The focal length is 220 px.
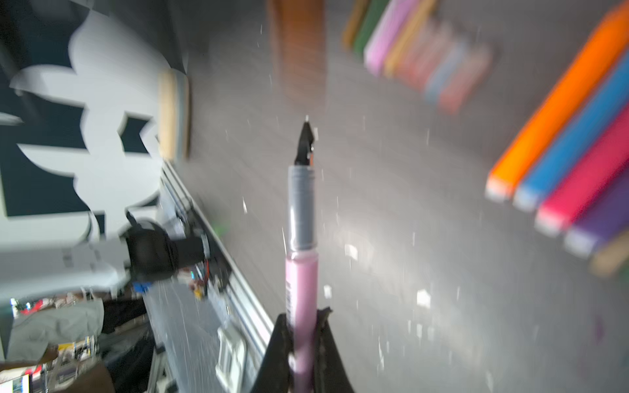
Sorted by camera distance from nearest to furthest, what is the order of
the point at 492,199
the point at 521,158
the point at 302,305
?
the point at 302,305 < the point at 521,158 < the point at 492,199

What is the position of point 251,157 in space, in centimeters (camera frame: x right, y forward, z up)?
(-8.1, 35.3, 6.2)

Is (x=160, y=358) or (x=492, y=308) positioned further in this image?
(x=160, y=358)

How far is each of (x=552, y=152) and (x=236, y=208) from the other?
373 mm

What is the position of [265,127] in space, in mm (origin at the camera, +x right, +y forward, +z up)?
(-54, 326, 98)

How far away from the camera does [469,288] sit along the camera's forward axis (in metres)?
0.172

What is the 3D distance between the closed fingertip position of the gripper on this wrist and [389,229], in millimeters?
146

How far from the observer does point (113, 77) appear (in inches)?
18.69

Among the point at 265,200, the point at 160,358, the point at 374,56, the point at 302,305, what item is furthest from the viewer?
the point at 160,358

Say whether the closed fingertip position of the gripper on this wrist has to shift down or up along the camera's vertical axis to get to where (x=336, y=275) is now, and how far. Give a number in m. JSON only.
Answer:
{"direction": "down", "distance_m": 0.033}

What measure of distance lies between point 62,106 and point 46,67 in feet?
0.218

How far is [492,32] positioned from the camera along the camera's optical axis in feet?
0.511

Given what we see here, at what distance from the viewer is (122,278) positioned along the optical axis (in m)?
0.319

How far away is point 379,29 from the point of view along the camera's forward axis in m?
0.194

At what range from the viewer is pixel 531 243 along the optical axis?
0.148m

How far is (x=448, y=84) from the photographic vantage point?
0.164 metres

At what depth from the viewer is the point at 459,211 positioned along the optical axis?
173mm

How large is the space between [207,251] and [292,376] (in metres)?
0.405

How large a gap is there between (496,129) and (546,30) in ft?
0.190

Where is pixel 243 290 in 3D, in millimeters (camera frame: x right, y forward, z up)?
(-100, 381, -148)

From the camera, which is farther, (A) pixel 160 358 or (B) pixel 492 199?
(A) pixel 160 358

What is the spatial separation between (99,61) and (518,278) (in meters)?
0.710

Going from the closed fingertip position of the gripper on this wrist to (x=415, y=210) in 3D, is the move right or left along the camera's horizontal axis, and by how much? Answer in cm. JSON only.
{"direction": "right", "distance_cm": 10.1}

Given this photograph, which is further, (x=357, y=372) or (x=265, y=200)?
(x=265, y=200)

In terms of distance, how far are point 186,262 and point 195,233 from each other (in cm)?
6.1

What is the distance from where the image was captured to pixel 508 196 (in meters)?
0.154

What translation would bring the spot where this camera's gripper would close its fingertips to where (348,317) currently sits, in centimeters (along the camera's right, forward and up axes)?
(5.2, 15.1, -7.4)
